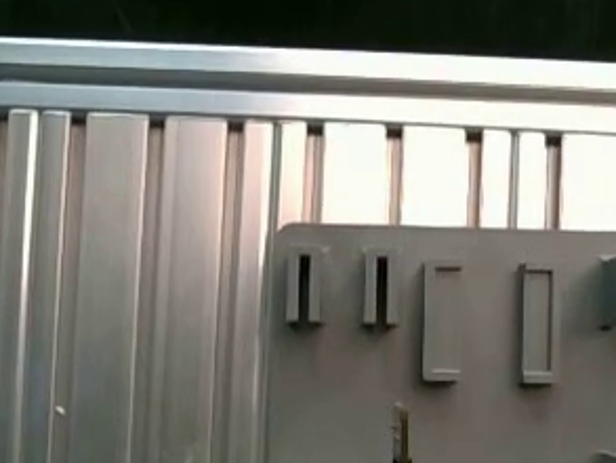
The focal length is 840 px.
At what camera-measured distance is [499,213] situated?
16.26 inches

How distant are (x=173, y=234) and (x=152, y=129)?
0.182 feet

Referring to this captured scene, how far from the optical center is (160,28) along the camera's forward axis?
1.298 metres

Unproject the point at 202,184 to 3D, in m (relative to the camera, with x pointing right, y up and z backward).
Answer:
(-0.052, 0.022, -0.424)

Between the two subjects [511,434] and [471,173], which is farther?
[471,173]

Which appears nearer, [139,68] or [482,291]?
[482,291]

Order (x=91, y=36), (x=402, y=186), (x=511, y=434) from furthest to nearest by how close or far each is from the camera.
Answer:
(x=91, y=36) → (x=402, y=186) → (x=511, y=434)

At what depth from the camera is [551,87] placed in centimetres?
42.2

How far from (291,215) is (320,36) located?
0.907 metres

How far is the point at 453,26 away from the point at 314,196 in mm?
922

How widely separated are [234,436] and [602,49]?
1.044 m

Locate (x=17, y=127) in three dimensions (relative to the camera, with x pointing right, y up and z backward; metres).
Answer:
(-0.144, 0.051, -0.433)

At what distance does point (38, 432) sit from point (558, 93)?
0.307 metres

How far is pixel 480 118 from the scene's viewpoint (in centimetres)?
42.2

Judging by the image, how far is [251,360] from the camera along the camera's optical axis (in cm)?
40.7

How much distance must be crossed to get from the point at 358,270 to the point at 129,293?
0.114m

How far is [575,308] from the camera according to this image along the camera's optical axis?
1.305 ft

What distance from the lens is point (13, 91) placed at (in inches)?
17.15

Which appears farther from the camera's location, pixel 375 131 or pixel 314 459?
pixel 375 131

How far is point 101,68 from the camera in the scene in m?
0.435

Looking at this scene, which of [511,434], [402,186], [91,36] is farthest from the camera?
[91,36]

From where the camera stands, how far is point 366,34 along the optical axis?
1.278m

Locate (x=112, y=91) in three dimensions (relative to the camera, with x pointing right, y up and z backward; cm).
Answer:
(-9.7, 6.8, -43.4)
